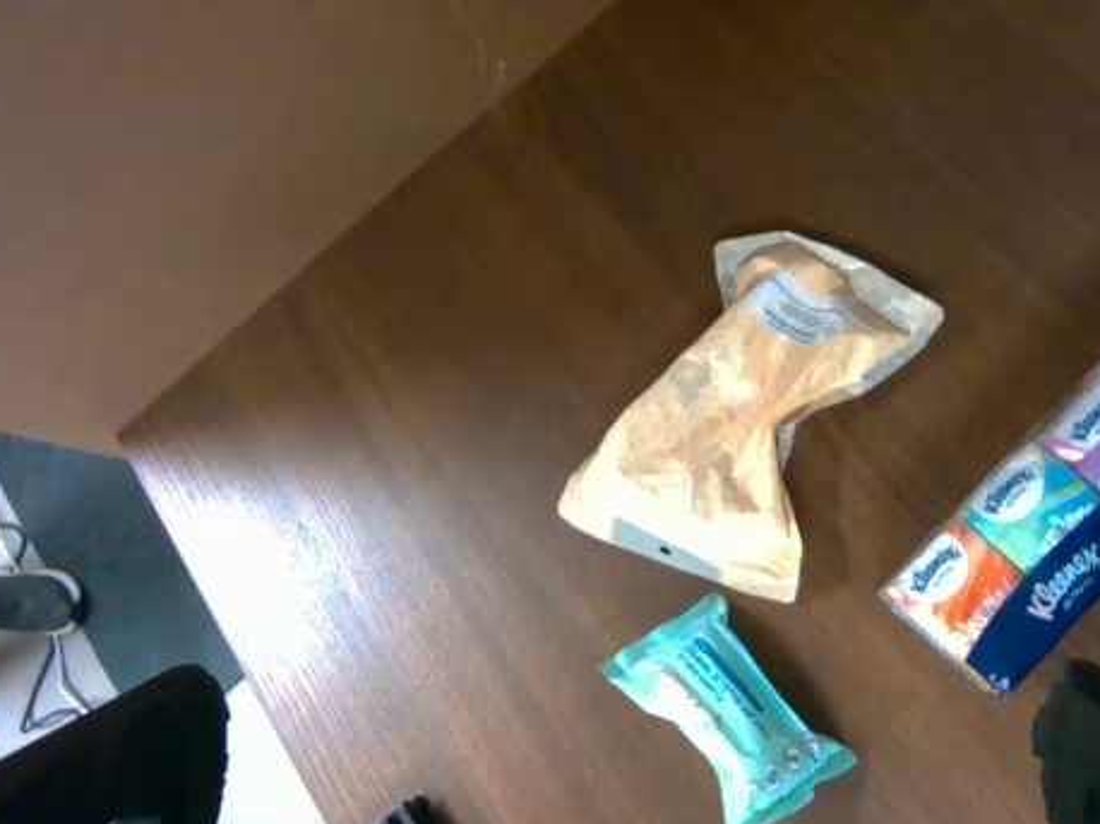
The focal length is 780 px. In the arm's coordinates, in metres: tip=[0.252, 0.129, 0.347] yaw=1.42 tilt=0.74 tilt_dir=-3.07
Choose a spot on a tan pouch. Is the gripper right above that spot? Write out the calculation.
Tan pouch: pixel (673, 493)
Going straight down, the gripper lands at: (788, 659)
Offset right in the picture ≈ -0.060 m
Offset up in the picture ≈ 0.090 m
Picture right, in the arm's axes = (cos(yaw), sin(yaw)) = (cos(1.42), sin(1.42)) = (0.150, 0.989)
Picture up, in the arm's axes = (-sin(yaw), cos(yaw)) = (-0.989, 0.150)
Move = offset right × picture right + offset up × picture up = -0.060 × (0.150, 0.989) + 0.090 × (-0.989, 0.150) = (-0.098, -0.046) m
New position = tip + move = (0.252, 0.129) + (-0.098, -0.046) = (0.154, 0.083) m
Length of the move = √((-0.098)² + (-0.046)²) = 0.108 m
Lined up (within 0.02 m)? 0.108 ≥ 0.02, so no
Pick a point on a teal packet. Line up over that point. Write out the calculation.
Teal packet: pixel (690, 673)
Going straight down, the gripper lands at: (788, 659)
Offset right in the picture ≈ -0.049 m
Offset up in the picture ≈ -0.008 m
Picture right, in the arm's axes = (cos(yaw), sin(yaw)) = (cos(1.42), sin(1.42)) = (0.150, 0.989)
Picture up, in the arm's axes = (-sin(yaw), cos(yaw)) = (-0.989, 0.150)
Move = offset right × picture right + offset up × picture up = -0.049 × (0.150, 0.989) + (-0.008) × (-0.989, 0.150) = (0.001, -0.050) m
New position = tip + move = (0.252, 0.129) + (0.001, -0.050) = (0.253, 0.079) m
Length of the move = √(0.001² + (-0.050)²) = 0.050 m
Lined up before moving (within 0.02 m)? 0.050 ≥ 0.02, so no
